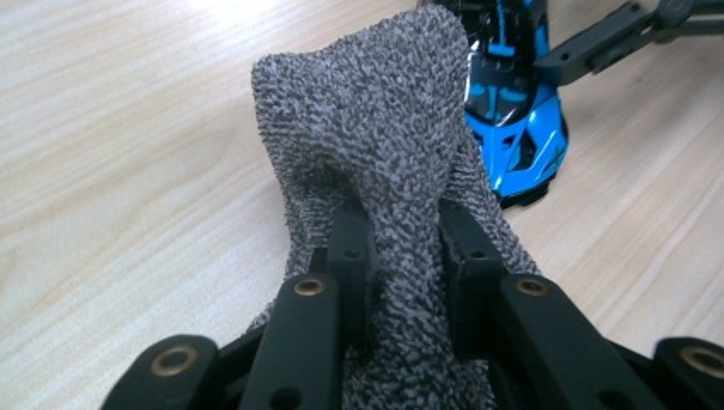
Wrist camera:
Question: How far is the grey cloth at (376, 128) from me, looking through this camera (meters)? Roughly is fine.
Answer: It's roughly 0.08 m from the lens.

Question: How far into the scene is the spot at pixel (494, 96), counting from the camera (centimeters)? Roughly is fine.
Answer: Approximately 17 cm.

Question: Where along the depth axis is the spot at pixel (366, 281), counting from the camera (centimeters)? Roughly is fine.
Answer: It's roughly 7 cm from the lens.

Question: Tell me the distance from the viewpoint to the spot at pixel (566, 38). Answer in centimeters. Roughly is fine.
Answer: Roughly 22 cm from the viewpoint.

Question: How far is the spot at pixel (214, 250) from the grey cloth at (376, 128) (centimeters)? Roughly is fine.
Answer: approx 10 cm

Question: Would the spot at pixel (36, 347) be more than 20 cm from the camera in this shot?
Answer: no

